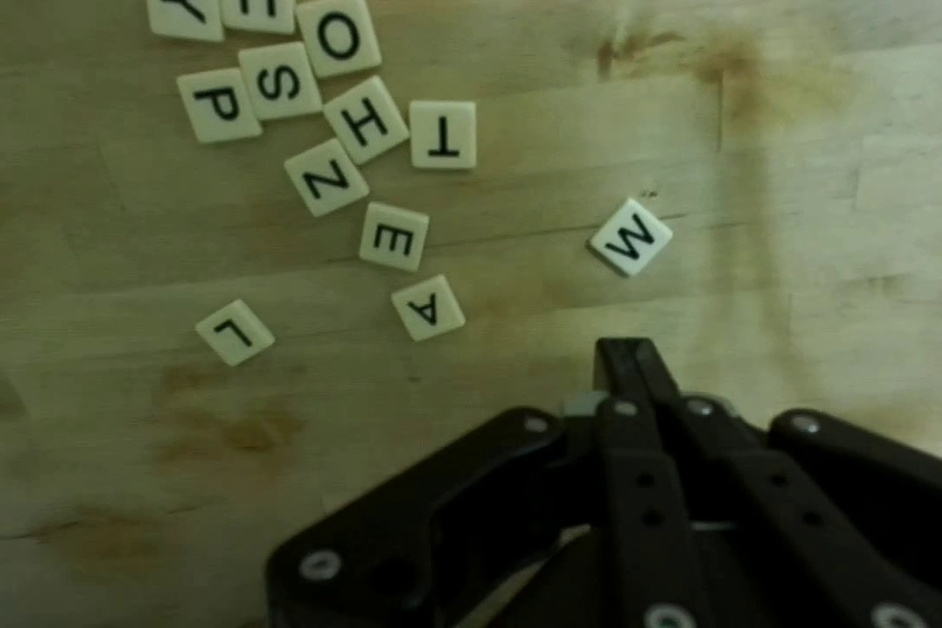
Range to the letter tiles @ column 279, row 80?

17.6 centimetres

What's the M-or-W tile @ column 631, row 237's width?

1.9 centimetres

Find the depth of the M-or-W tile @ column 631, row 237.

19.8 centimetres

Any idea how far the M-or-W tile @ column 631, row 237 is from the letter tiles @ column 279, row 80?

11.1 centimetres

